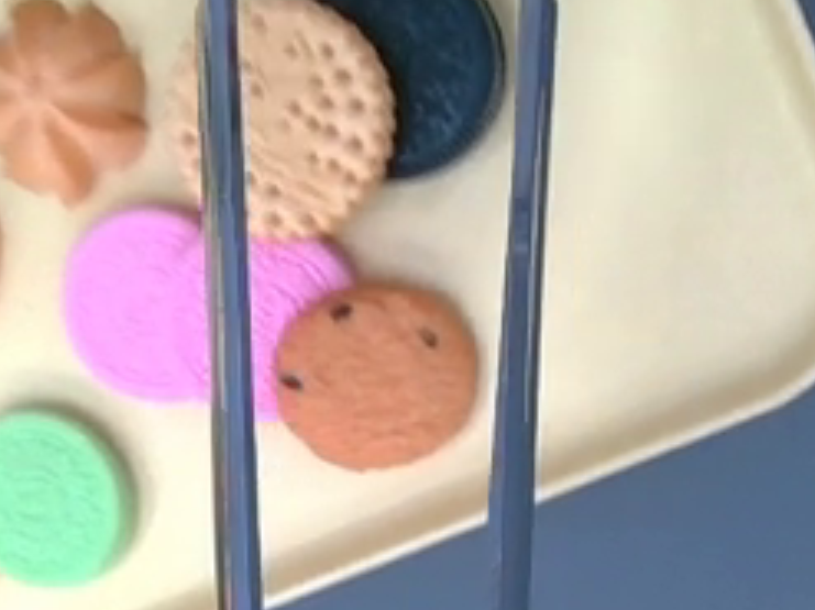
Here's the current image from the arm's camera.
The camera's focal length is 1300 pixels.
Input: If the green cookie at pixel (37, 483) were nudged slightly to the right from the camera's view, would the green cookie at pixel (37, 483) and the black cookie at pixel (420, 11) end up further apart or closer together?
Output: closer together
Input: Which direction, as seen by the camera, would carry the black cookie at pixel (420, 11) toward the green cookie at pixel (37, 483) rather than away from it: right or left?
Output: left
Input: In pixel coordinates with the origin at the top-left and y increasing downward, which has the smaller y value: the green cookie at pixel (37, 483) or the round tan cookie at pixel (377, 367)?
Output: the round tan cookie
